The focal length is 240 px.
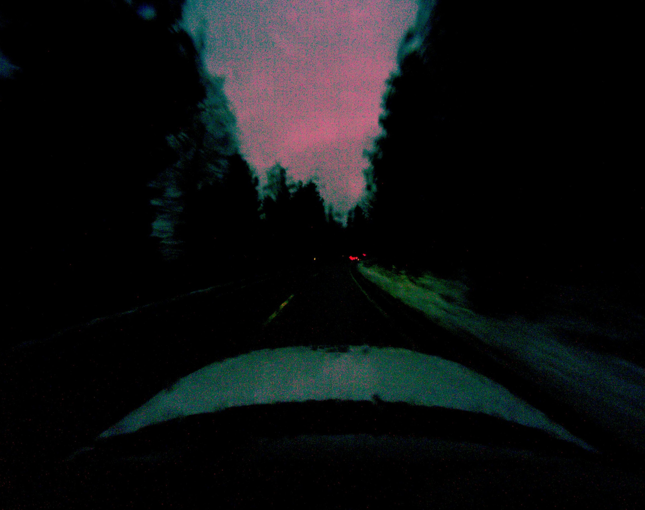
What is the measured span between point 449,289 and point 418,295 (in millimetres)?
1146

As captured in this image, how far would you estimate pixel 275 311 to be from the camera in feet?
21.2

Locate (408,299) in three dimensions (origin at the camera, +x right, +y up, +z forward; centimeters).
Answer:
(257, -143, 759)

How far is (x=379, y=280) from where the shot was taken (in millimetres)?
14212

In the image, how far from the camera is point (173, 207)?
15.9 meters

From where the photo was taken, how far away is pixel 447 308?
262 inches

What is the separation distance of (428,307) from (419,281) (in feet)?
16.4

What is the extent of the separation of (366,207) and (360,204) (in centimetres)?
110

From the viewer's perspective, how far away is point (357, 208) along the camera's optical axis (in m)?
38.7

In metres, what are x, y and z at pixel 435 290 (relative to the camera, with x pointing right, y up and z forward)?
(4.27, -1.42, 9.48)

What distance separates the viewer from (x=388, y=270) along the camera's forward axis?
17.6 meters

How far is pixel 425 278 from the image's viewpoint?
38.2 ft

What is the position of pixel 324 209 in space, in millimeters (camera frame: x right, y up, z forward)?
(-767, 14202, 78402)

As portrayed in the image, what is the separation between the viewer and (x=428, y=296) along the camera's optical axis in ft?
28.8

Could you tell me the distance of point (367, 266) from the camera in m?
28.0
